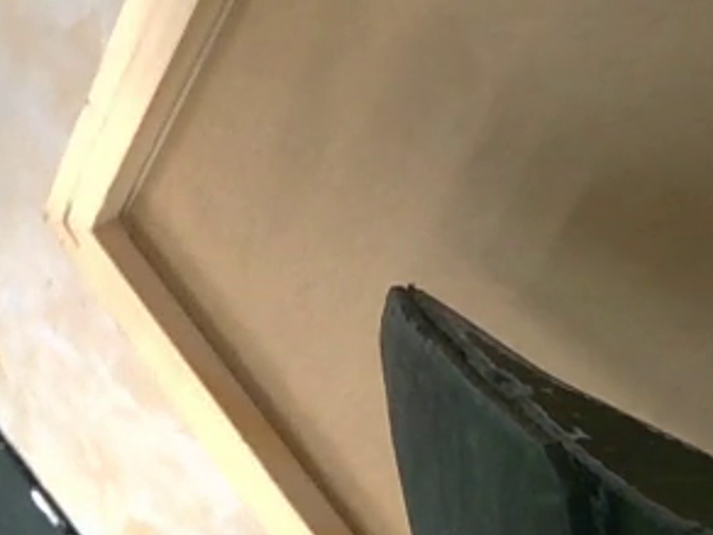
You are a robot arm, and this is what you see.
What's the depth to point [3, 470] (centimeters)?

33.6

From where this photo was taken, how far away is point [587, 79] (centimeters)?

14.4

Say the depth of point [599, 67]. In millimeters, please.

142

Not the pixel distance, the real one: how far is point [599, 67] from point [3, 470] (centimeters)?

26.0

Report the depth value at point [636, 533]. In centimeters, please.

7.8

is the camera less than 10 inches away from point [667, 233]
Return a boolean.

true

